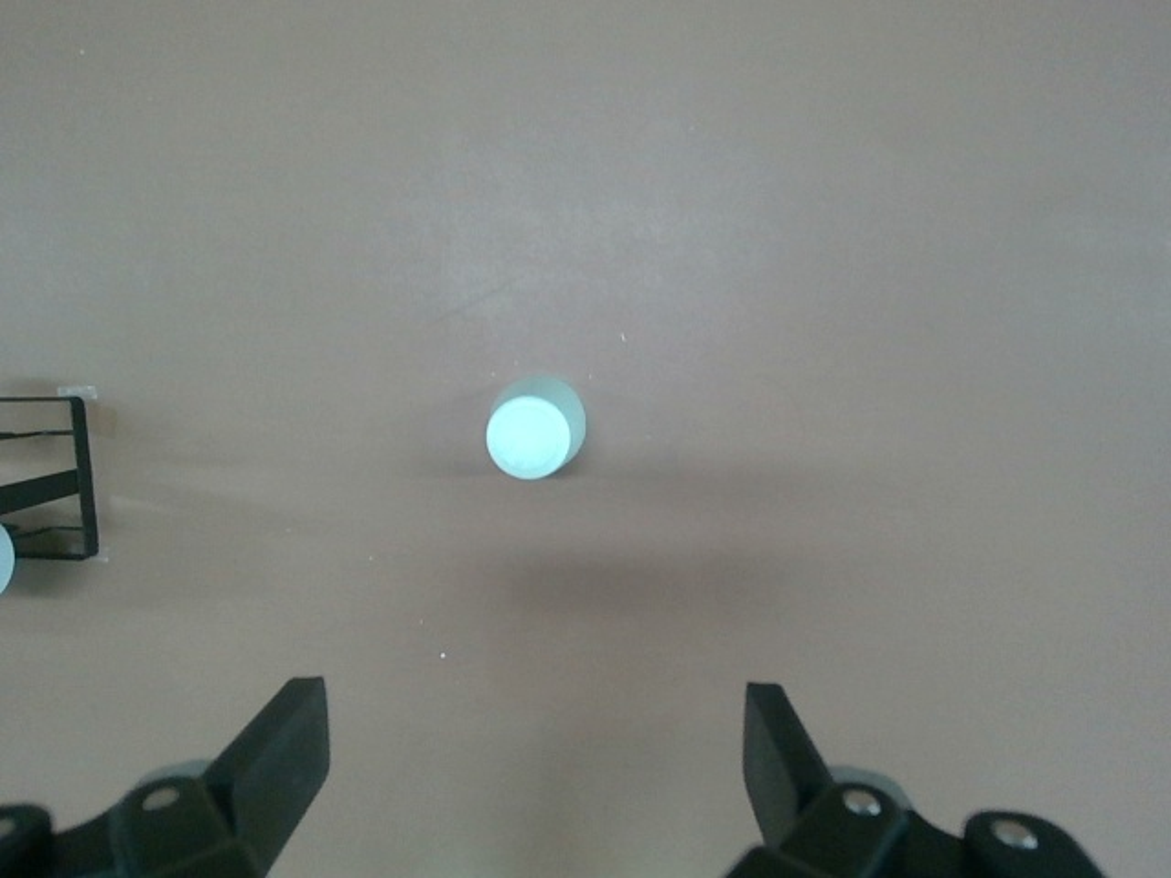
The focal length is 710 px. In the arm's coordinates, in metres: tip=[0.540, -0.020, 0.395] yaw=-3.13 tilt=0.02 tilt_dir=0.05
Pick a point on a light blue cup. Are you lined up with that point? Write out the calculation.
Light blue cup: at (538, 412)
Going straight down, the gripper lands at: (581, 458)
Offset right in the image ≈ -0.026 m
Offset up in the image ≈ 0.042 m
Image right, in the arm's axes = (cos(yaw), sin(yaw)) = (cos(-3.13), sin(-3.13)) = (-1.000, -0.012)
Image up, in the arm's axes = (-sin(yaw), cos(yaw)) = (0.012, -1.000)
Move = offset right × image right + offset up × image up = -0.026 × (-1.000, -0.012) + 0.042 × (0.012, -1.000) = (0.027, -0.042) m
Goal = tip + move = (0.540, -0.020) + (0.027, -0.042) = (0.567, -0.062) m
Distance to move = √(0.027² + (-0.042)²) = 0.050 m
Lined up (within 0.02 m)? 0.050 ≥ 0.02, so no
